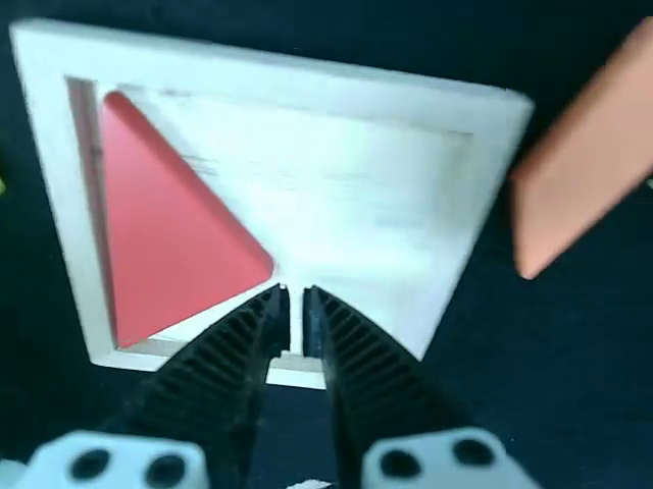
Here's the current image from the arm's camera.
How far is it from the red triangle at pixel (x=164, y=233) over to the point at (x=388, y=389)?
Approx. 8.4 cm
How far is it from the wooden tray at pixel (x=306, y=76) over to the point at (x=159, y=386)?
Approx. 7.7 cm
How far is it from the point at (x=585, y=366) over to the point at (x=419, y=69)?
Approx. 14.2 cm
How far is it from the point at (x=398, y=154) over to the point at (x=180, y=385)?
Approx. 7.9 cm
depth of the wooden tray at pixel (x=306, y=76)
Approx. 11.3 cm
